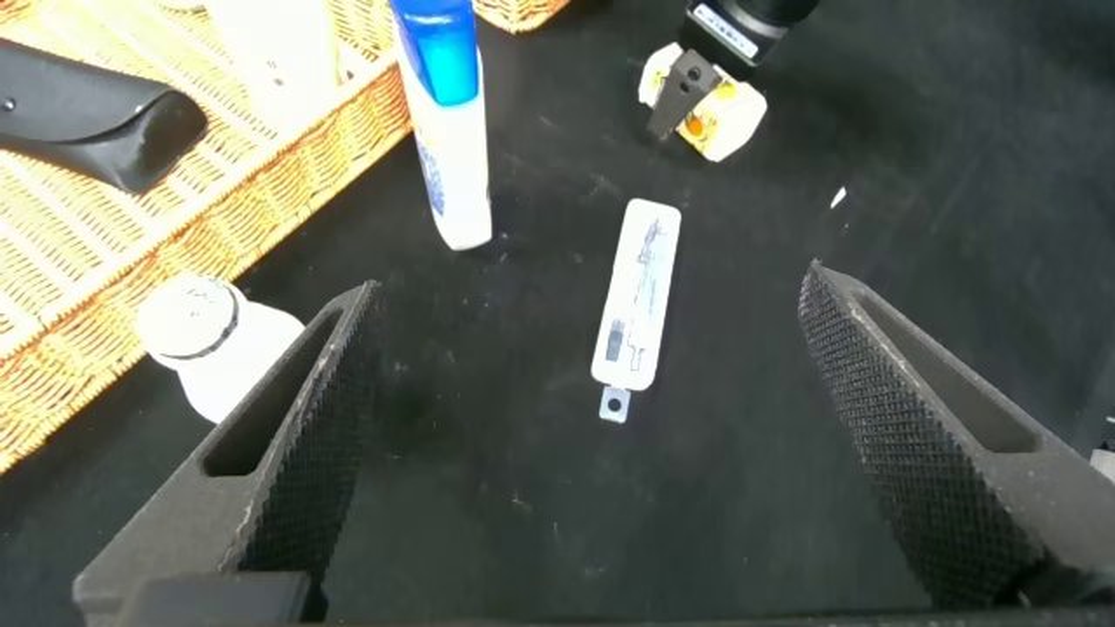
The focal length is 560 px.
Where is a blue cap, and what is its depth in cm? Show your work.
Position in the image: (446, 75)
Opposite edges: (409, 54), (475, 48)
Span in the image = √((475 - 409)² + (54 - 48)²) = 66 px
Real span ≈ 2.7 cm
Depth = focal length · real span / span in the image = 560 · 2.7 / 66 = 22.9 cm
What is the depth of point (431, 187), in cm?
32.0
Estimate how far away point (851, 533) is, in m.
0.30
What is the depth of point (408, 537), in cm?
28.6
